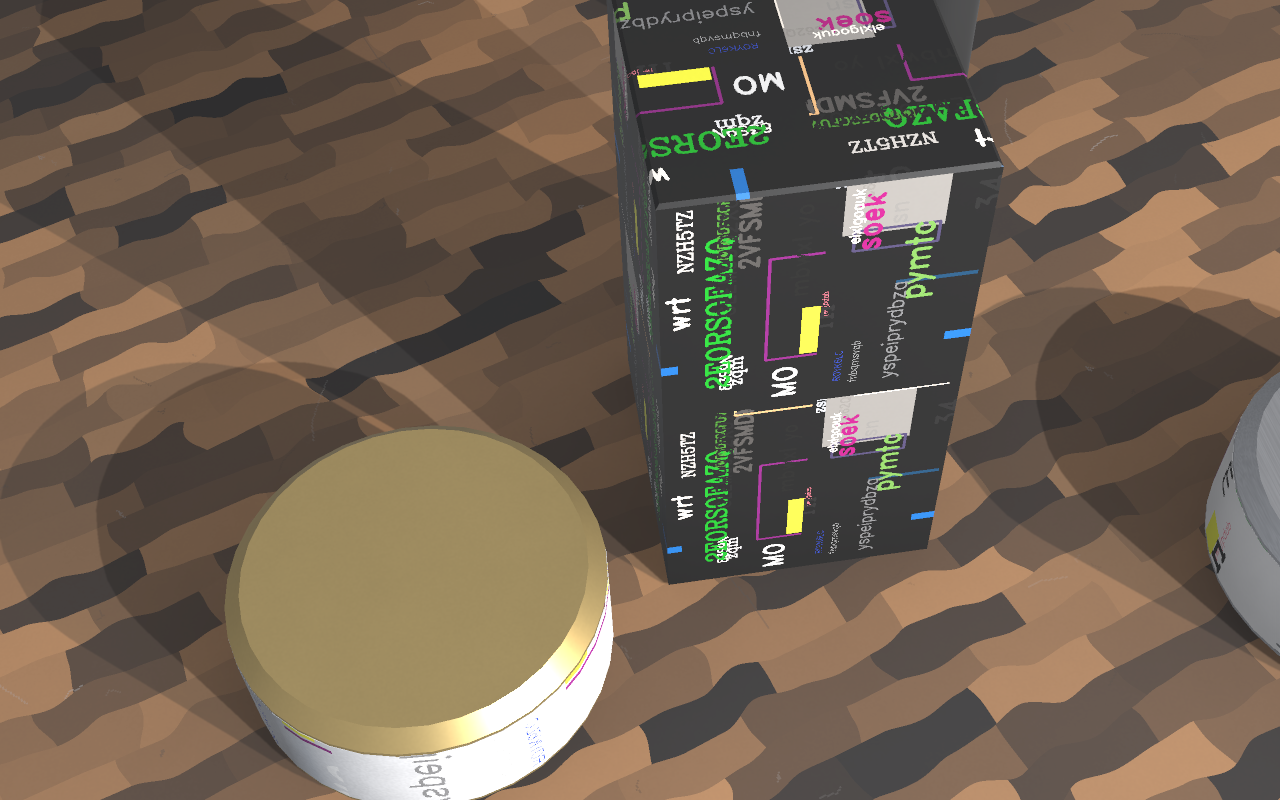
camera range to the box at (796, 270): 0.304m.
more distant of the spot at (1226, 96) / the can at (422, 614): The spot at (1226, 96).
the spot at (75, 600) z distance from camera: 0.390m.
